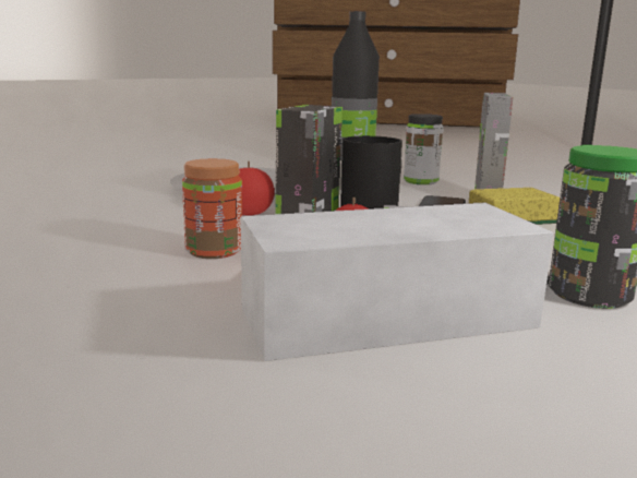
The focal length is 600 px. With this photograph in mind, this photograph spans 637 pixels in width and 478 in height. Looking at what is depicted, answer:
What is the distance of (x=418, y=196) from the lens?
103.7cm

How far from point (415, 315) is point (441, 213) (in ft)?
0.39

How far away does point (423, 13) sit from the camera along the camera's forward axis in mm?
1813

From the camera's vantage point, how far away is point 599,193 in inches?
21.97

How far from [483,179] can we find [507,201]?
97mm

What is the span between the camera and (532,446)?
1.248 ft

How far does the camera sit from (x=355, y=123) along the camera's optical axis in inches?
44.28

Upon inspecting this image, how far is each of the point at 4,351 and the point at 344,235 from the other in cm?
28.9

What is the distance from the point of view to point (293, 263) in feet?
1.50

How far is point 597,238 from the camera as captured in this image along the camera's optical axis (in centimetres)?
56.9

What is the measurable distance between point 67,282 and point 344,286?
321 mm

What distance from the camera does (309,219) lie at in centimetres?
53.9

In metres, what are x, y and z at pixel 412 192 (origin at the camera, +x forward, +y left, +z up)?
(1.069, -0.169, 0.083)

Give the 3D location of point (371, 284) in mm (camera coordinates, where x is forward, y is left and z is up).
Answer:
(482, -43, -36)

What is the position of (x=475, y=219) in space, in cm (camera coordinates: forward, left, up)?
(55.1, -14.4, 1.8)

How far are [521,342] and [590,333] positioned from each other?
70 millimetres

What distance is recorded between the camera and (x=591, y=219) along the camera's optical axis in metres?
0.57

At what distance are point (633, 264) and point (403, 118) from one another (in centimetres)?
147.4
